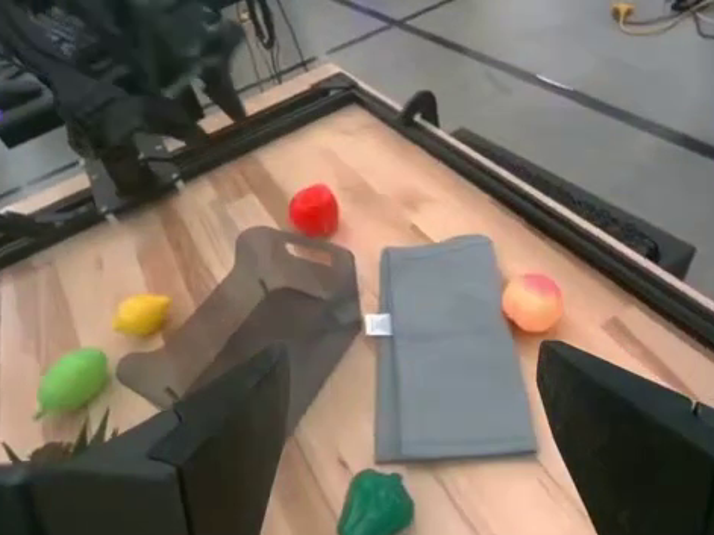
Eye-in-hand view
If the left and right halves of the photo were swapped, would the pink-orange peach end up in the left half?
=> yes
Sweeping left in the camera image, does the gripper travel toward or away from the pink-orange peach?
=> away from
